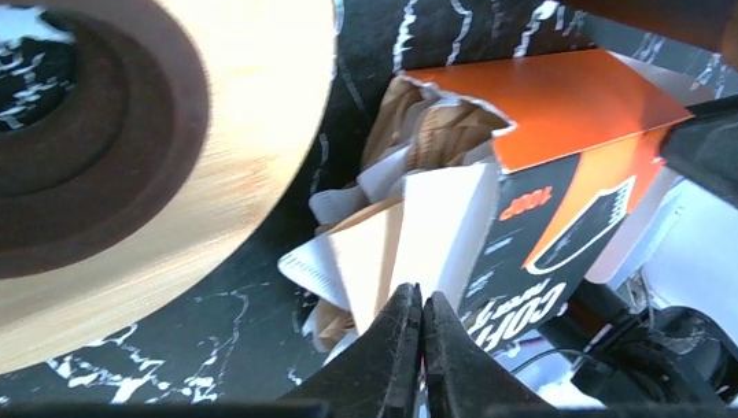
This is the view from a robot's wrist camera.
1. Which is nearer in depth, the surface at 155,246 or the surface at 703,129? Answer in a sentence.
The surface at 155,246 is in front.
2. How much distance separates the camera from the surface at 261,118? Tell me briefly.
Approximately 13.2 centimeters.
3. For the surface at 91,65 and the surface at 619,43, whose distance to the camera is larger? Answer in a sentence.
The surface at 619,43 is more distant.
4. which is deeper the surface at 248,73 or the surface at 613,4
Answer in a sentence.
It's the surface at 613,4.
